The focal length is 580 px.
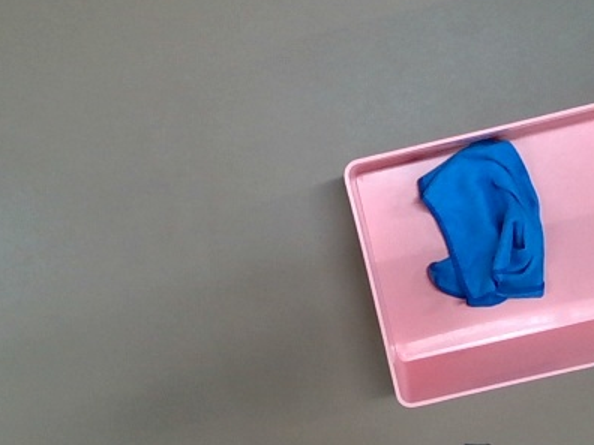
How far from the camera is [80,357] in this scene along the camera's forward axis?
672 millimetres

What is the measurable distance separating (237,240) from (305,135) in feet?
0.447

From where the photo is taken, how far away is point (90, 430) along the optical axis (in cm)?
67.9

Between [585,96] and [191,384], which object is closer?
[585,96]

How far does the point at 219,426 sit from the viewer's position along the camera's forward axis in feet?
2.183

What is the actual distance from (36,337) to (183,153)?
0.897 feet

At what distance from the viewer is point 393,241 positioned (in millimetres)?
629

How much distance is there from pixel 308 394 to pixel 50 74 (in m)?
0.452

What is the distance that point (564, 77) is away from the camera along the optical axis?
599 millimetres

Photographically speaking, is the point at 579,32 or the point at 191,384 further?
the point at 191,384

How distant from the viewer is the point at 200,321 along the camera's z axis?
2.153 ft

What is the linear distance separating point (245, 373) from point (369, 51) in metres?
0.380

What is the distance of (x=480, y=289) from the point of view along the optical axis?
0.593 meters

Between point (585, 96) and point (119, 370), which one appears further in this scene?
point (119, 370)

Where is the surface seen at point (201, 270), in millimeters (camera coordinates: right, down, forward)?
(-105, 54, 651)

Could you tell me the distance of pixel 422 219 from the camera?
624mm

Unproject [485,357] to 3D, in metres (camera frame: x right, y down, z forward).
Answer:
(0.201, 0.145, 0.604)

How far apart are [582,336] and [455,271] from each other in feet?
0.494

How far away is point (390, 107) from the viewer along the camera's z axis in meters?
0.618

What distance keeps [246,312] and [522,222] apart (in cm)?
31.0

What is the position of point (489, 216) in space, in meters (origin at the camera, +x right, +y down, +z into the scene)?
(0.199, -0.006, 0.590)
